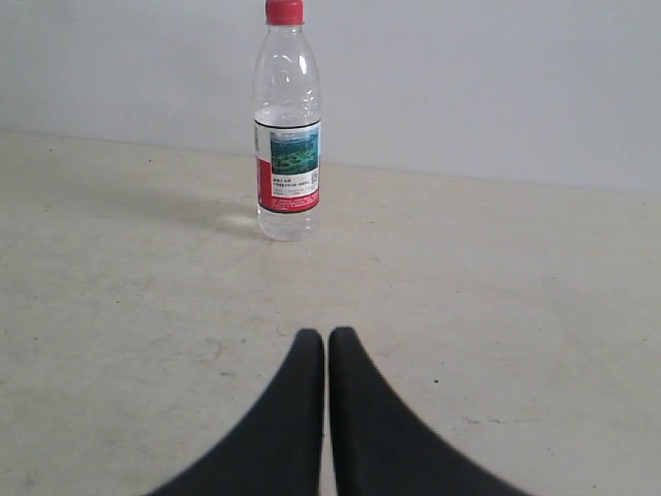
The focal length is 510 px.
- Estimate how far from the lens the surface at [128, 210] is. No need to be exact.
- Roughly 58 cm
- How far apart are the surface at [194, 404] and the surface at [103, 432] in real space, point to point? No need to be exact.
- Roughly 6 cm
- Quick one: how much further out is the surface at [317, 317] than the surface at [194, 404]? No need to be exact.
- Roughly 8 cm
